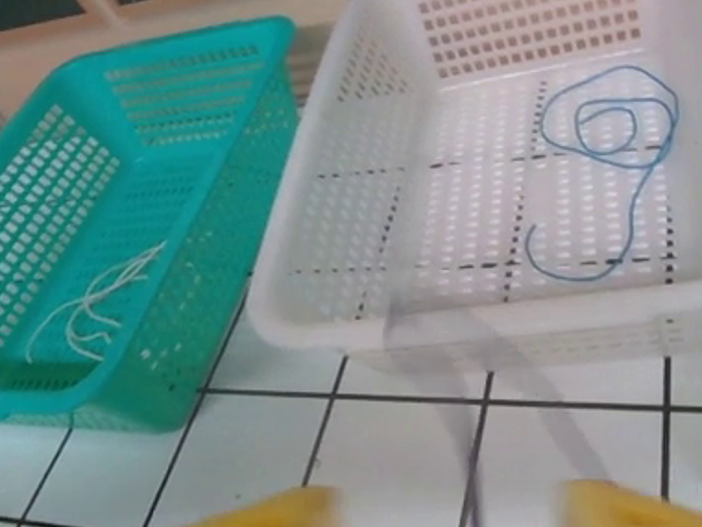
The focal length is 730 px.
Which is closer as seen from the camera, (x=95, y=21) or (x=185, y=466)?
(x=185, y=466)

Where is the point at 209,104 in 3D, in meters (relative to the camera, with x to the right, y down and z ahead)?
(-0.125, -0.143, 0.669)

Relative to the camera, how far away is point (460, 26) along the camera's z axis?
570 mm

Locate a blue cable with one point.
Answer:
[603,154]

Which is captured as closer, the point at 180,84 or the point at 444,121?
the point at 444,121

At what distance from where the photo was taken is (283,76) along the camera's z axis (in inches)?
22.58

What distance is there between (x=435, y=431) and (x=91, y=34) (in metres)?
0.56

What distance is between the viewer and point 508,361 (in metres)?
0.40

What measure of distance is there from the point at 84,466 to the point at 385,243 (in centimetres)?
25.0

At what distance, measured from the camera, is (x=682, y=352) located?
0.38 m

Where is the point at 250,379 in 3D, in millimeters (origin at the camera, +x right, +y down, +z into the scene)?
(-66, 77, 497)

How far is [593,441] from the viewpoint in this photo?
0.37 meters

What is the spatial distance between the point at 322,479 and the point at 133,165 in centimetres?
41.4

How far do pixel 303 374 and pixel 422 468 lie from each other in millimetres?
112

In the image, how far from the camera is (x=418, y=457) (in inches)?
16.10

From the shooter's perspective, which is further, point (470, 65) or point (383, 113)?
point (470, 65)

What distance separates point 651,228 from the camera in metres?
0.43

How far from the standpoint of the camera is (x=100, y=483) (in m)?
0.49
